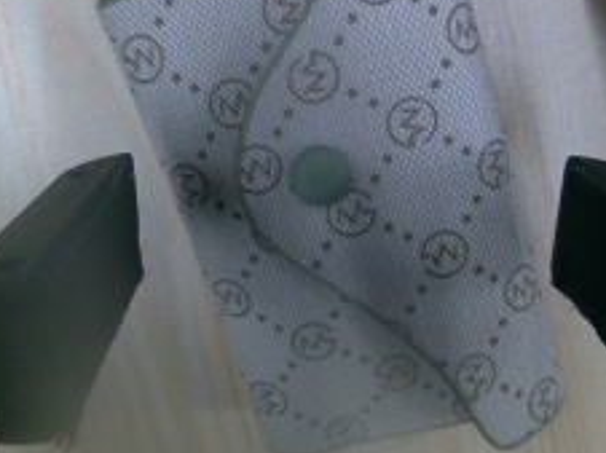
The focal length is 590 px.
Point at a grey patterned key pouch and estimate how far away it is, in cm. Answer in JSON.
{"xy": [301, 57], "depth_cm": 9.3}
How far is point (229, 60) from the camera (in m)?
0.100
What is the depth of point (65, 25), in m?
0.122
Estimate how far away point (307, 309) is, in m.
0.111
